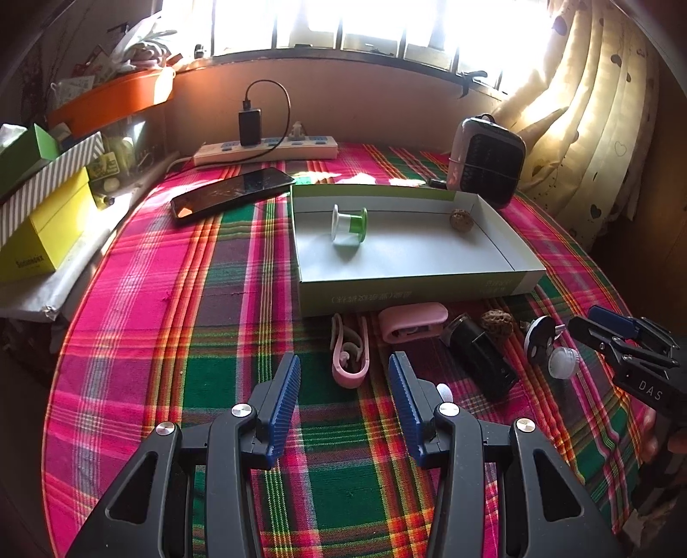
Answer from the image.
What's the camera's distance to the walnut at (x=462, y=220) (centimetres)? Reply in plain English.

In camera coordinates, the walnut at (x=462, y=220) has a depth of 27.6 cm.

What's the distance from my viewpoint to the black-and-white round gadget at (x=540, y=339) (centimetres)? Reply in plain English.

The z-distance from the camera to the black-and-white round gadget at (x=540, y=339) is 16.8 cm.

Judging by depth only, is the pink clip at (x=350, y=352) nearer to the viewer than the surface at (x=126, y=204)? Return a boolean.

true

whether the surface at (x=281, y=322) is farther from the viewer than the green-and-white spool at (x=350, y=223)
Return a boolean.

false

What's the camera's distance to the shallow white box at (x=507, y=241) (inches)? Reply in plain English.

The shallow white box at (x=507, y=241) sits 10.2 in from the camera.

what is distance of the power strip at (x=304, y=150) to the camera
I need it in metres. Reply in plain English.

The range from the camera to the power strip at (x=304, y=150) is 0.401 m.

